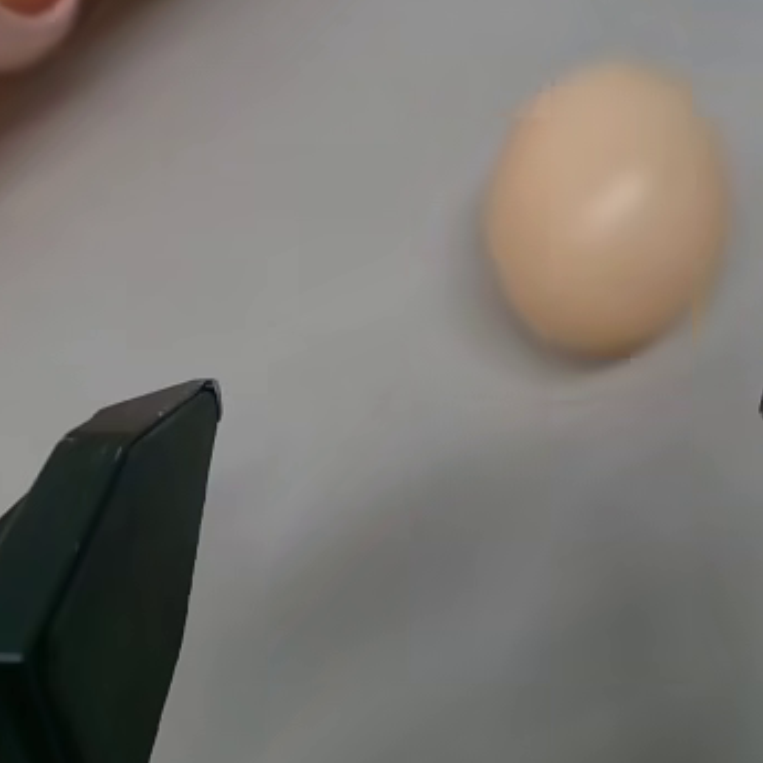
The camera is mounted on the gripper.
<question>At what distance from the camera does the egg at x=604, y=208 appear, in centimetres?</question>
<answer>Depth: 13.5 centimetres.</answer>
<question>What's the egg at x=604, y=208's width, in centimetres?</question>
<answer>Best guess: 4.5 centimetres.</answer>
